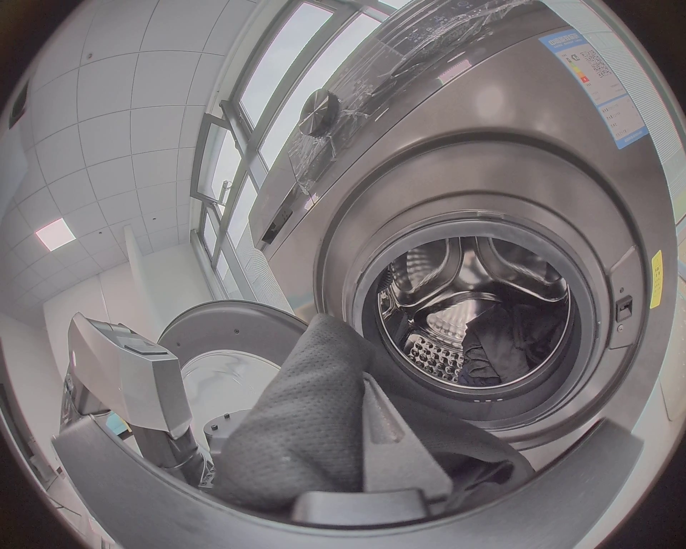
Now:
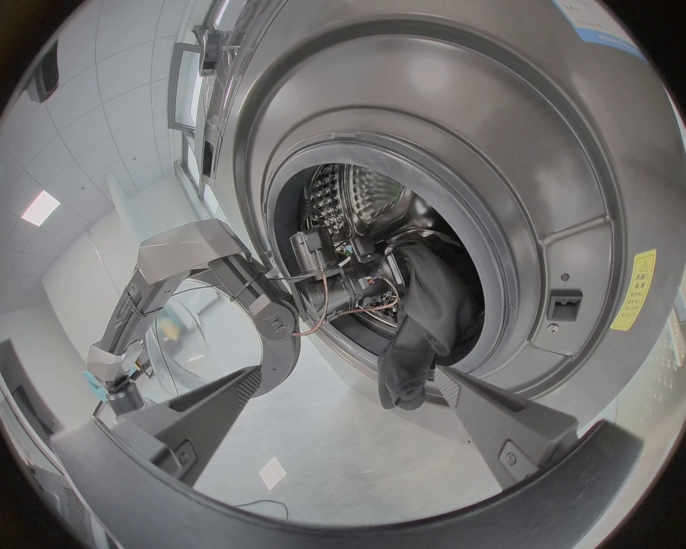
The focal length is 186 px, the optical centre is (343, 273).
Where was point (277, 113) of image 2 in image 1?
[408, 187]
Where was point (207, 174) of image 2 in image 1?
[268, 239]
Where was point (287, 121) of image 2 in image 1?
[420, 196]
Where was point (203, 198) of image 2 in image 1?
[215, 269]
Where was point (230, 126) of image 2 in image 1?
[336, 191]
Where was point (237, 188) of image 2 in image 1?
[318, 257]
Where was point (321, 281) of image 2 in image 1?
moved
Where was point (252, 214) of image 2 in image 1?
[329, 284]
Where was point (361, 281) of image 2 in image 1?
moved
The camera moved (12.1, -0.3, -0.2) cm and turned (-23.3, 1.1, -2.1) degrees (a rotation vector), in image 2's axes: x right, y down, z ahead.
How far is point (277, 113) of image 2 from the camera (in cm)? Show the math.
Same point in image 1: (408, 187)
Lens distortion: too large to triangulate
Estimated depth ≈ 12.2 cm
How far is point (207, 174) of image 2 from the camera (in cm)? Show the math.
Same point in image 1: (268, 239)
Lens distortion: too large to triangulate
Estimated depth ≈ 28.8 cm
